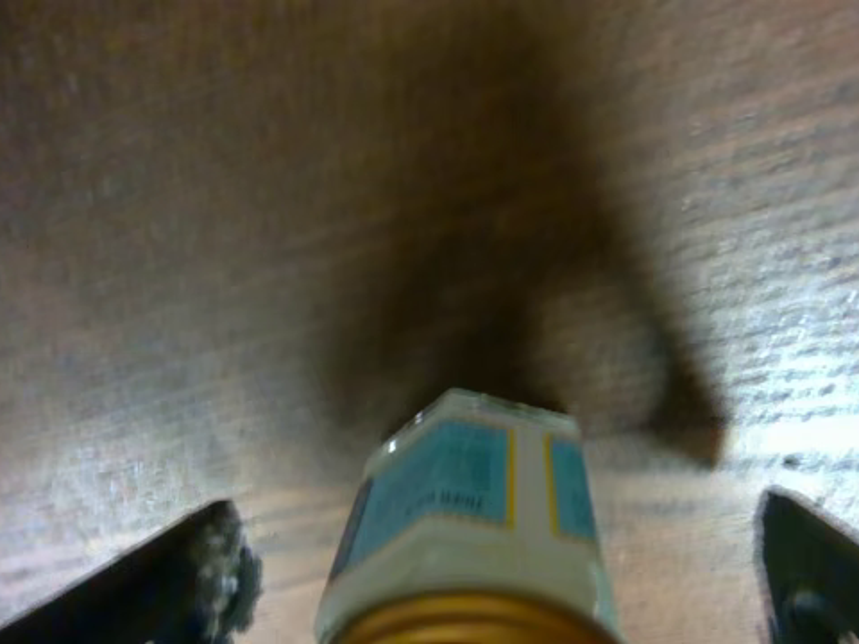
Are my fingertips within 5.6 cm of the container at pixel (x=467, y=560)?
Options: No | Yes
Yes
